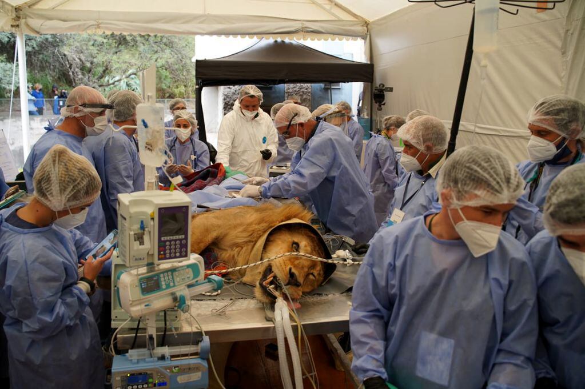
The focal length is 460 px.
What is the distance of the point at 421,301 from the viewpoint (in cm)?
178

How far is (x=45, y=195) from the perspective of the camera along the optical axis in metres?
2.05

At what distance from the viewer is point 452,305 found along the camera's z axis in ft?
5.66

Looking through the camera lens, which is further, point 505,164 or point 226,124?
point 226,124

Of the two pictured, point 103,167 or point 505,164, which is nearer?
point 505,164

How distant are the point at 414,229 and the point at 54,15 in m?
7.83

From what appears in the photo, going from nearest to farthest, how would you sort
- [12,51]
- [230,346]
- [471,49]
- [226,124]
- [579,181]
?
[579,181] → [471,49] → [230,346] → [226,124] → [12,51]

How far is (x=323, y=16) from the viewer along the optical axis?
835 cm

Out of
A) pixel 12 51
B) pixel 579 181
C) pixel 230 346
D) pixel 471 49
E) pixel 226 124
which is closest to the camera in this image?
pixel 579 181

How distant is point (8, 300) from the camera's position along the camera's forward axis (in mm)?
2062

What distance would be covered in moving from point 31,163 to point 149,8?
5.57 m

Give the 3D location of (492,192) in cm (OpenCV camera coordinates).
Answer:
(70, -1, 162)

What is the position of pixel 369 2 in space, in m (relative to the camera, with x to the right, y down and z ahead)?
(1.28, -3.19, 7.64)

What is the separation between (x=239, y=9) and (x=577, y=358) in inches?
308

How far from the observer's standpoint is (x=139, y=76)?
1.91 m

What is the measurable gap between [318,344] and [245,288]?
1.40m

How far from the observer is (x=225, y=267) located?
9.32 feet

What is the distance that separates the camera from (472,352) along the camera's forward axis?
170 centimetres

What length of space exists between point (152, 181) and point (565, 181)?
4.92 ft

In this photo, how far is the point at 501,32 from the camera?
4961mm

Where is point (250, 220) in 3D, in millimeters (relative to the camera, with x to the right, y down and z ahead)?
(-271, 167, 2990)

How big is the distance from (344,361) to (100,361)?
1.45 m

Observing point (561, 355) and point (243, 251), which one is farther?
point (243, 251)
